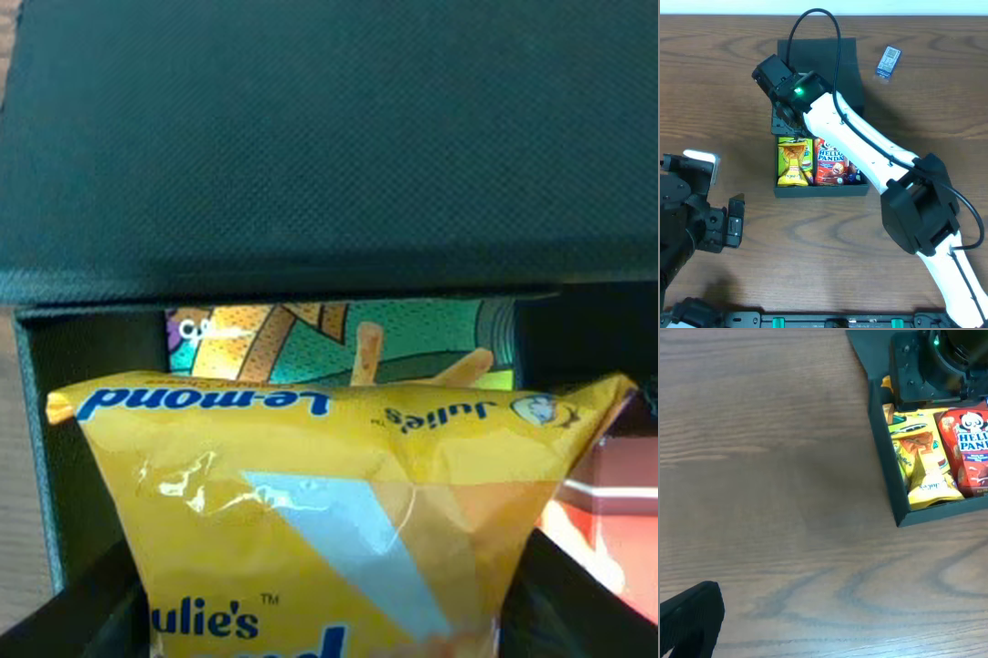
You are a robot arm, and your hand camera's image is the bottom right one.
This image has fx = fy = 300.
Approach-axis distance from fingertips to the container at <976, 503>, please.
roughly 22.0 centimetres
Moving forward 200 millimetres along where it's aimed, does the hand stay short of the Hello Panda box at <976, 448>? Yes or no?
yes
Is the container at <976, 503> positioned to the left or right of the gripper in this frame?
right
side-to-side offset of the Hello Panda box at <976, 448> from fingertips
right by 15.2 centimetres
